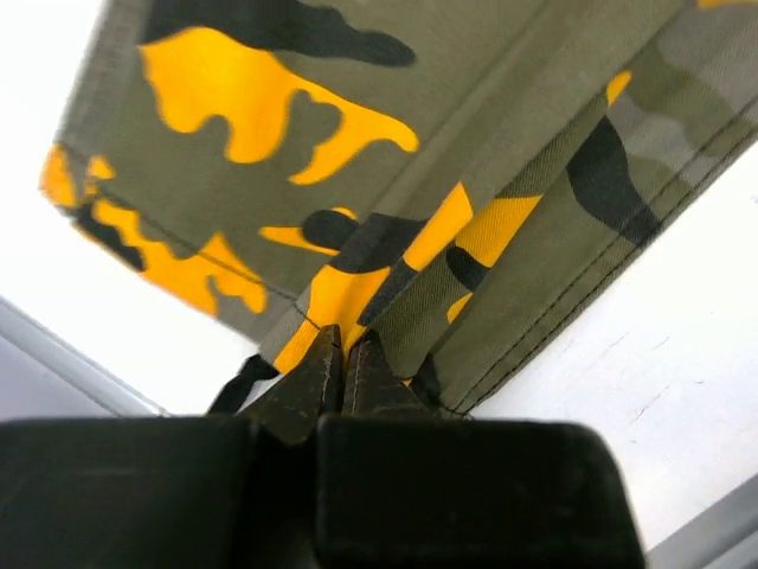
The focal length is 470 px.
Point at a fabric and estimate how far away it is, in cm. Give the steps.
Position in the image: (432, 174)
Endpoints: (58, 206), (685, 206)
Size in pixels = 685 - 58 = 627 px
Physical size: about 21.2 cm
Depth = focal length * physical size / size in pixels = 470 * 21.2 / 627 = 15.9 cm
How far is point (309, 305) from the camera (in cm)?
16.2
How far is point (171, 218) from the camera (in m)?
0.16
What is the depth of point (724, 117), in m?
0.13
